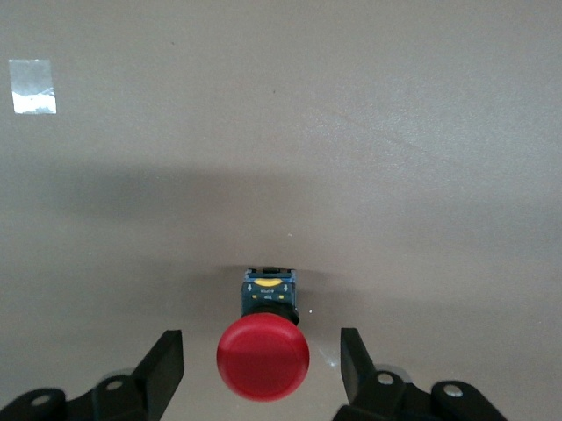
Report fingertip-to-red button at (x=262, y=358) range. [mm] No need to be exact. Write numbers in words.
Twenty-four millimetres
